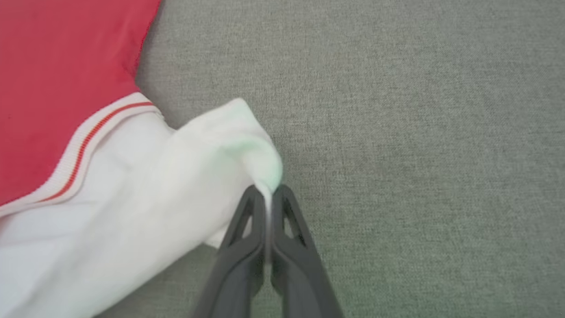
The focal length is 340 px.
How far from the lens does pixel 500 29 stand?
20.7 centimetres

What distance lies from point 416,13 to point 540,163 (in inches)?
4.51

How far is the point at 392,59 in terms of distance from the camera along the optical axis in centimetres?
19.7

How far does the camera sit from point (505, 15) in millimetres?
213

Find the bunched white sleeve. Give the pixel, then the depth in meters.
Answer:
(156, 210), 0.131 meters

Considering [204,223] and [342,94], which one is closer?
[204,223]

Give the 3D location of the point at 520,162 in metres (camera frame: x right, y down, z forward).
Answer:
(0.110, 0.002, 0.163)

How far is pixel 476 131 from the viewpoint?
0.172 metres

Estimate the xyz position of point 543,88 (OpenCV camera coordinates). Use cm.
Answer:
(13.9, -3.8, 18.3)

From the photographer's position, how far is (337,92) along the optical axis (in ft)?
0.611

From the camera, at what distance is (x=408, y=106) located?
0.180 meters

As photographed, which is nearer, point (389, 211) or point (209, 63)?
point (389, 211)

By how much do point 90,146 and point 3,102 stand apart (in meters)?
0.079

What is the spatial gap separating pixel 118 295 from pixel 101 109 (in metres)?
0.092

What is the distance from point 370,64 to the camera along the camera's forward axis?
7.68 inches

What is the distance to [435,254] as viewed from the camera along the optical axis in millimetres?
145

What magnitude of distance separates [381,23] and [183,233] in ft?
0.566
